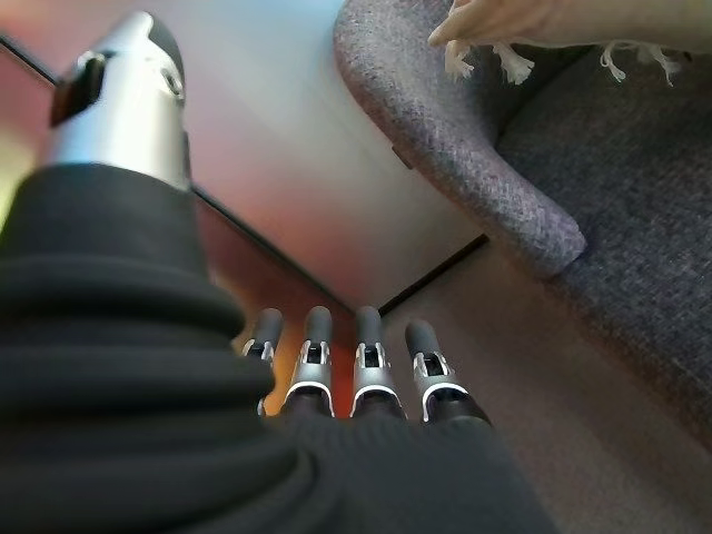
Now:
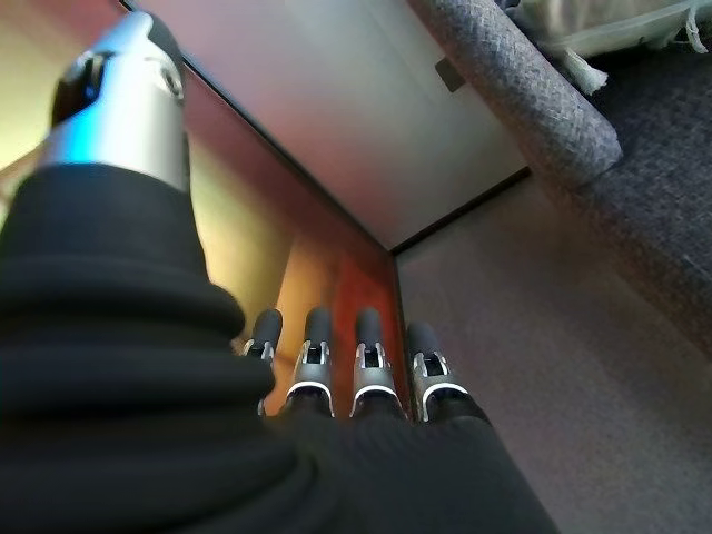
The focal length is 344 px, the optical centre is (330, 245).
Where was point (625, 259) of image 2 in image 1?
[612, 354]
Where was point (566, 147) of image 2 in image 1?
[534, 244]
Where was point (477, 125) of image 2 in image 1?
[436, 196]
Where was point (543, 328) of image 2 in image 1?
[534, 404]
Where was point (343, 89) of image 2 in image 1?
[306, 171]
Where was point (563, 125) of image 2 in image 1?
[528, 225]
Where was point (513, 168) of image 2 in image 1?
[475, 232]
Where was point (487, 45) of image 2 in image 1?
[444, 155]
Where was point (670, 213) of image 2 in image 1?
[649, 310]
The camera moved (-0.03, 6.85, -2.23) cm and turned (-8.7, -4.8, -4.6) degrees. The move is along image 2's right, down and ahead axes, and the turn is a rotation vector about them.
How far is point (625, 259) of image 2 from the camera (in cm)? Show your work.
Match in image 1: (612, 354)
Lens distortion: too large to triangulate
Depth by eye: about 38.5 cm
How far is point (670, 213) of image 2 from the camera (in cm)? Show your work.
Match in image 1: (649, 310)
Lens distortion: too large to triangulate
Depth by eye: about 33.5 cm
